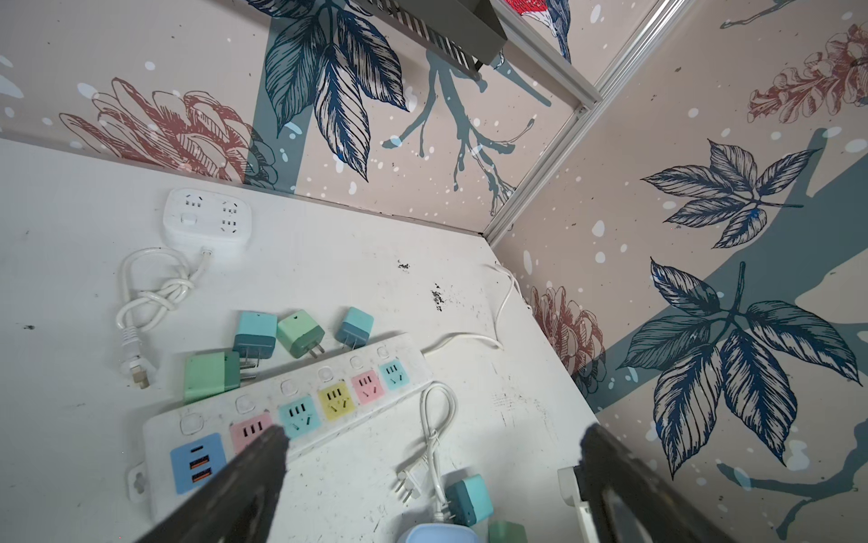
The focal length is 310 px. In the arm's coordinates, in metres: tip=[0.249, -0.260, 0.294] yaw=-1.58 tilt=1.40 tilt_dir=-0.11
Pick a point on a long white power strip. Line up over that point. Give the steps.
Long white power strip: at (330, 394)
Where the gripper would land: below the picture
Offset right in the picture ≈ 0.018 m
Offset up in the picture ≈ 0.146 m
Picture right, in the arm's axes = (cos(yaw), sin(yaw)) = (cos(-1.58), sin(-1.58)) = (-0.009, -1.000)
Picture up, in the arm's axes = (-sin(yaw), cos(yaw)) = (1.000, -0.009)
Move = offset right * picture right + offset up * picture up = 0.018 * (-0.009, -1.000) + 0.146 * (1.000, -0.009) = (0.146, -0.019) m
Goal = tip + move = (0.249, -0.260) + (0.146, -0.019) = (0.395, -0.279) m
Length of the move = sqrt(0.146^2 + (-0.019)^2) = 0.147 m
Lined up to begin with (within 0.02 m)? 0.147 >= 0.02, so no
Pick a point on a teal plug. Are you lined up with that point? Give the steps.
Teal plug: at (354, 334)
Where the gripper would land: below the picture
Offset right in the picture ≈ 0.030 m
Offset up in the picture ≈ 0.235 m
Picture right, in the arm's axes = (cos(yaw), sin(yaw)) = (cos(-1.58), sin(-1.58)) = (-0.009, -1.000)
Picture up, in the arm's axes = (-sin(yaw), cos(yaw)) = (1.000, -0.009)
Move = offset right * picture right + offset up * picture up = 0.030 * (-0.009, -1.000) + 0.235 * (1.000, -0.009) = (0.235, -0.032) m
Goal = tip + move = (0.249, -0.260) + (0.235, -0.032) = (0.484, -0.292) m
Length of the move = sqrt(0.235^2 + (-0.032)^2) = 0.237 m
Lined up (within 0.02 m)? 0.237 >= 0.02, so no
